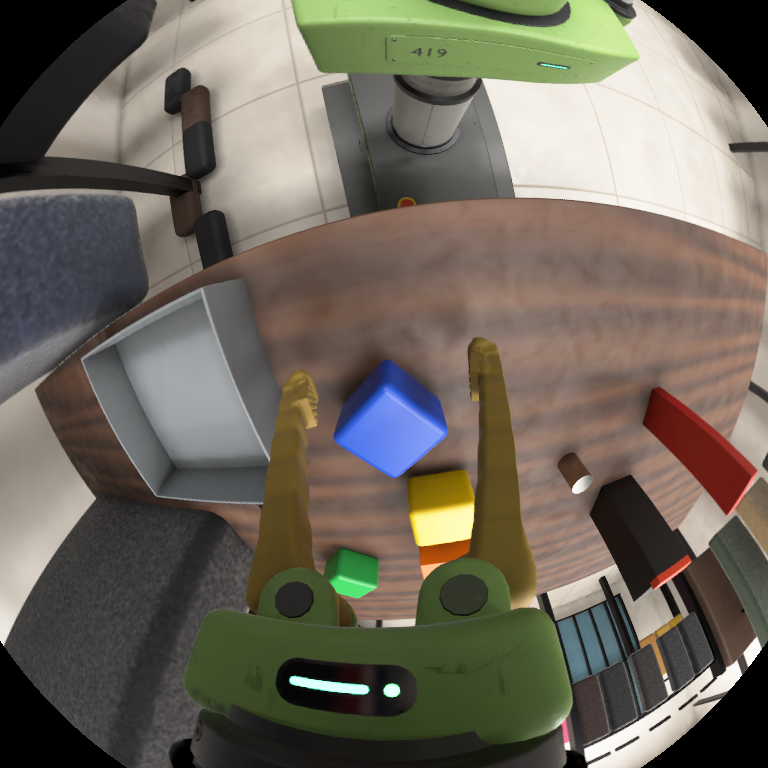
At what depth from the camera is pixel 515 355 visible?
20.6 centimetres

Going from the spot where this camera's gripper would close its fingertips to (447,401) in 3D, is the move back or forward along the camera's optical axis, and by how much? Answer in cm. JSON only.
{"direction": "forward", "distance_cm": 5.3}

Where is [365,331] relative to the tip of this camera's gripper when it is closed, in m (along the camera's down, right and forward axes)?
(-0.030, -0.017, 0.030)

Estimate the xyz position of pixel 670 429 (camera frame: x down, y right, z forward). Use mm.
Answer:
(49, 308, 182)

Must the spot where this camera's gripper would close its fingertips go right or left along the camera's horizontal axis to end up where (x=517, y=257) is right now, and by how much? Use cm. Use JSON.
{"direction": "right", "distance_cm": 9.4}

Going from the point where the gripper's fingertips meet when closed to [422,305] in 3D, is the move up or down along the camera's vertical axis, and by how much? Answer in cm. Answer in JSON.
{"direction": "up", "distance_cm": 4.8}

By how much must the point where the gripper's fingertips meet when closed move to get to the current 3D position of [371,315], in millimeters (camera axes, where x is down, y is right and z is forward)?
(-41, -13, 24)

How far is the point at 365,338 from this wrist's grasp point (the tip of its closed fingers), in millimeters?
44

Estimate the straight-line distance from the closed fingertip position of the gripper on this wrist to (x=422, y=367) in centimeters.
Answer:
4.8

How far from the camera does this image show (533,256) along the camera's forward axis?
17.2 cm

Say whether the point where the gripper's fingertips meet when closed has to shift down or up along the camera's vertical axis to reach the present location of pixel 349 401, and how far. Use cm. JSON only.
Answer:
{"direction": "down", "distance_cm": 2.2}

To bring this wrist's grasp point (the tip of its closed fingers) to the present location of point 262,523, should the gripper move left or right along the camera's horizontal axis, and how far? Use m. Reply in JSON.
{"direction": "left", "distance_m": 0.039}

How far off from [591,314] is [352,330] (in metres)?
0.202

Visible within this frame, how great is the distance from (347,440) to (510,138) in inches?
44.80

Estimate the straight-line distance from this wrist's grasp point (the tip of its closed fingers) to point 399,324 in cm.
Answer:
4.5

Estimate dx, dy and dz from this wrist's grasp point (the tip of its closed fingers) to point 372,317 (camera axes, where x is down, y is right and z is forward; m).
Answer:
(-0.040, -0.012, 0.025)

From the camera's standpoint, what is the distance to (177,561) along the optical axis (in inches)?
9.09

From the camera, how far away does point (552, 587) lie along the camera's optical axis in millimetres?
426

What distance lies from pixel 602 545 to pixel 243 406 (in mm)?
623

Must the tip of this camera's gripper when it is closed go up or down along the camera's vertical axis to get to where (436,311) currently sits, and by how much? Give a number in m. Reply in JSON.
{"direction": "up", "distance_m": 0.044}
